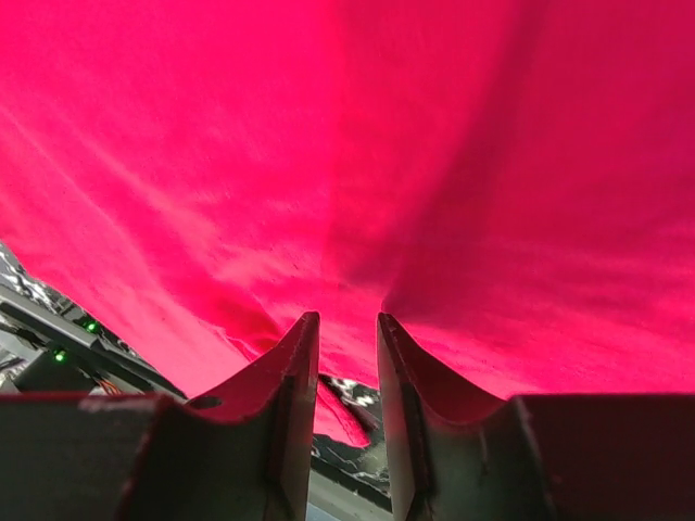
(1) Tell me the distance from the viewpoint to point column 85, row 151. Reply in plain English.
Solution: Point column 85, row 151 has a depth from the camera of 16.5 centimetres.
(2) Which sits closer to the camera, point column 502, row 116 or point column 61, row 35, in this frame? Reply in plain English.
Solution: Point column 502, row 116 and point column 61, row 35 differ in depth, and the closer of them is point column 502, row 116.
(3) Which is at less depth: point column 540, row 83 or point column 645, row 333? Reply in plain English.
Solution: Comparing how far point column 540, row 83 and point column 645, row 333 are from the camera, the nearer is point column 540, row 83.
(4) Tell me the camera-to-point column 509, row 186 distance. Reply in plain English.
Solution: In camera coordinates, point column 509, row 186 has a depth of 9.7 centimetres.
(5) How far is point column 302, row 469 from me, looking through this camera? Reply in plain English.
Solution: Point column 302, row 469 has a depth from the camera of 9.9 centimetres.
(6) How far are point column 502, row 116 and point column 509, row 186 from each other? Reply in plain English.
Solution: The actual distance between point column 502, row 116 and point column 509, row 186 is close to 1.7 centimetres.
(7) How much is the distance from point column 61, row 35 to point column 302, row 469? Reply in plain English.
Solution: A straight line from point column 61, row 35 to point column 302, row 469 would be 14.0 centimetres long.
